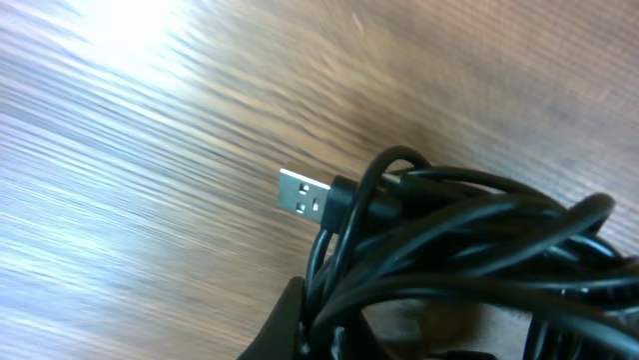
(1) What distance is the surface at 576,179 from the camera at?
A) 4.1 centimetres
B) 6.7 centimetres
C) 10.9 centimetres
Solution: C)
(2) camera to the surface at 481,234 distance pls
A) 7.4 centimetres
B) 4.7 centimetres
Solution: A)
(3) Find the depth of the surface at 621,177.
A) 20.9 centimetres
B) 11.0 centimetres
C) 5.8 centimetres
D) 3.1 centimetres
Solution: B)
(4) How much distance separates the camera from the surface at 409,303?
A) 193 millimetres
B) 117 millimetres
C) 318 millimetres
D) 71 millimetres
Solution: B)
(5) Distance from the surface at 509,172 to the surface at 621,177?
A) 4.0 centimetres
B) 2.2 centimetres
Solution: A)
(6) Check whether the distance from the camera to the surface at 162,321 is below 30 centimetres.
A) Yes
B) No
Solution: A)
